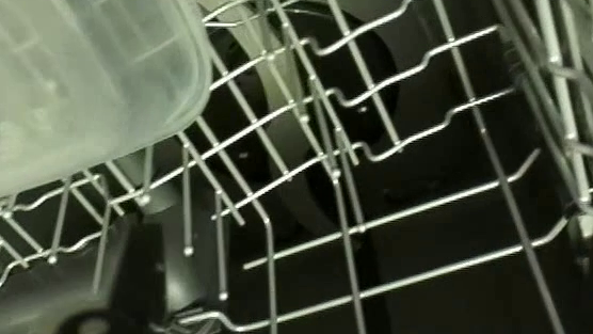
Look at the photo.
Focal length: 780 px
[request] The surface at (578, 40): less than 800 millimetres from camera? Return a boolean.
[reply] True
[request] What distance is the dish washing machine rack at (434, 266) from the camera at?
[reply] 466 millimetres
[request] How far is the surface at (286, 112) from where the picture was taken?
[reply] 500 millimetres
